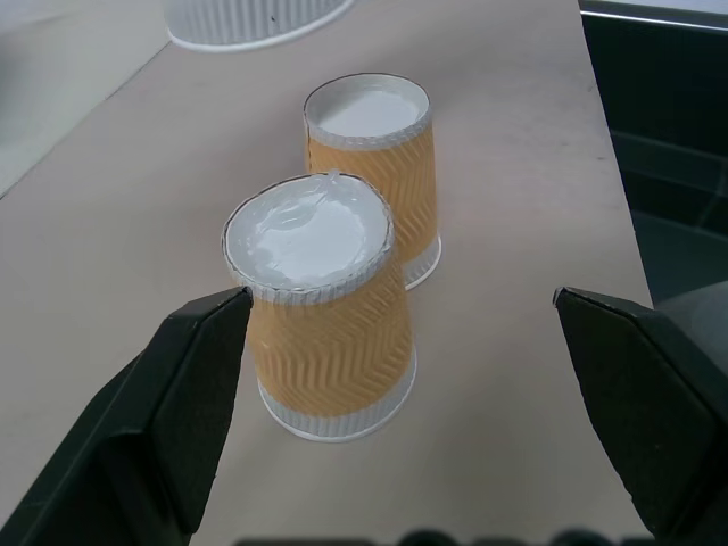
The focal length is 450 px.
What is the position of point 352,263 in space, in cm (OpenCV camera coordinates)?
(-0.3, -0.3, 12.6)

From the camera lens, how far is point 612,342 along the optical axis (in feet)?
0.265

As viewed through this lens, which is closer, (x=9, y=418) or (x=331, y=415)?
(x=331, y=415)

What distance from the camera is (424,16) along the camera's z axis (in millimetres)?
431

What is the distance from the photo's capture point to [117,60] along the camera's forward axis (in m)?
0.411

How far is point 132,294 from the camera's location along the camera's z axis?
228mm

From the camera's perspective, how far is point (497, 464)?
0.163 meters

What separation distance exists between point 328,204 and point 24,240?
0.222 m

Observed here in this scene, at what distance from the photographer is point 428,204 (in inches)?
7.87

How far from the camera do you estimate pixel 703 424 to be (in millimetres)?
60

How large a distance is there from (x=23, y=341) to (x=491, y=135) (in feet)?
0.966

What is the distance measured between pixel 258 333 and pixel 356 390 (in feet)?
0.134

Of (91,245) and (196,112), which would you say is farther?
(196,112)

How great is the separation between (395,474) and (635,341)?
11.4 cm

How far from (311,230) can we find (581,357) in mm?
81

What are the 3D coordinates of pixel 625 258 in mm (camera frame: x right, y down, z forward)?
(132, -8, 226)

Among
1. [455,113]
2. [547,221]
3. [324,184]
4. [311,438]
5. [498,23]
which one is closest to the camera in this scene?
[324,184]

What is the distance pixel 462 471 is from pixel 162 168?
0.853 ft

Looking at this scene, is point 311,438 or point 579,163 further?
point 579,163

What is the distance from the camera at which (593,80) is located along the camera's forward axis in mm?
345

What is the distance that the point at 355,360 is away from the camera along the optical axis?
0.144 meters

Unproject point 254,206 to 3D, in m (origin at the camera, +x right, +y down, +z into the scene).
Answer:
(-0.035, -0.022, 0.143)

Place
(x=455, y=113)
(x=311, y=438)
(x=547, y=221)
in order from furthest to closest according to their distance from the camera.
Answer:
(x=455, y=113)
(x=547, y=221)
(x=311, y=438)
